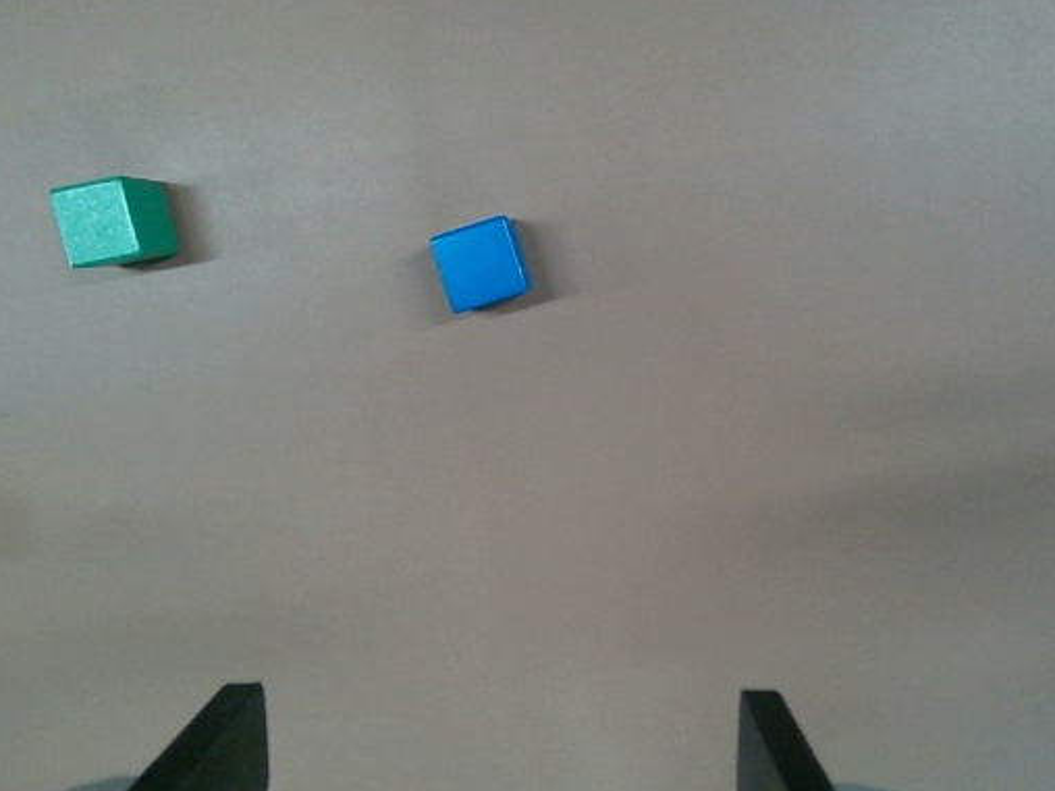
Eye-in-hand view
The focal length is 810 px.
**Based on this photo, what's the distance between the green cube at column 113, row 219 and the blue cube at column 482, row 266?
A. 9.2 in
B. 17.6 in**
A

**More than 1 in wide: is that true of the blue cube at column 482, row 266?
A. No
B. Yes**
B

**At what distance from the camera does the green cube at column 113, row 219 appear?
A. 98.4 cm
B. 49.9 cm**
B

